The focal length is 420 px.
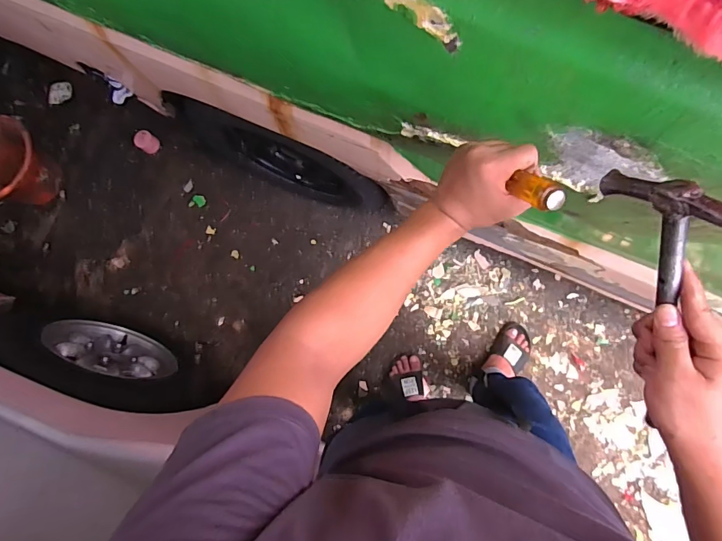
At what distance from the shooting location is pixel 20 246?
4.504 ft

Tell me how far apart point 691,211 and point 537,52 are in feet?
0.578

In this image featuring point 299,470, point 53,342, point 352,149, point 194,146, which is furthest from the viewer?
point 194,146

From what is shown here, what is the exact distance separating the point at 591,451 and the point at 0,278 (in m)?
1.933

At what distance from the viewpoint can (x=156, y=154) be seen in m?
1.412

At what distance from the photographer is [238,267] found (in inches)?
53.73

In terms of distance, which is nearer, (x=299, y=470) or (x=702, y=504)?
(x=299, y=470)

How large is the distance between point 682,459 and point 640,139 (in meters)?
0.281

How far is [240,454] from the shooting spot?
10.46 inches

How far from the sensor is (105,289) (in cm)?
136.0

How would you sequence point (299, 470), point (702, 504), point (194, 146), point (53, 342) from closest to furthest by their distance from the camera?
point (299, 470)
point (702, 504)
point (53, 342)
point (194, 146)

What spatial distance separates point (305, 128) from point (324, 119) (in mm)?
60

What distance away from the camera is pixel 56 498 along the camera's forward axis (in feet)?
1.763

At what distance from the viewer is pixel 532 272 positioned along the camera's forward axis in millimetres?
1333

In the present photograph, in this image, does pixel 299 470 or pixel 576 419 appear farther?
pixel 576 419

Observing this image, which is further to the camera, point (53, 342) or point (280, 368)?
point (53, 342)

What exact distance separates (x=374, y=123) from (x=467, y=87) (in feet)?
0.597

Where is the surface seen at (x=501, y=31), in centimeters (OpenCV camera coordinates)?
(11.5, -19.7, 35.3)

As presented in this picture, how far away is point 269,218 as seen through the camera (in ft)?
4.486

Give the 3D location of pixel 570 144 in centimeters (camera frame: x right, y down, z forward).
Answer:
(22.1, -13.4, 45.8)

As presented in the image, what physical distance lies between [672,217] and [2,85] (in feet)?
6.080

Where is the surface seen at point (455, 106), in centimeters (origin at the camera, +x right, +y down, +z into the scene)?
(10.4, -18.1, 47.2)

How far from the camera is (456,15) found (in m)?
0.352
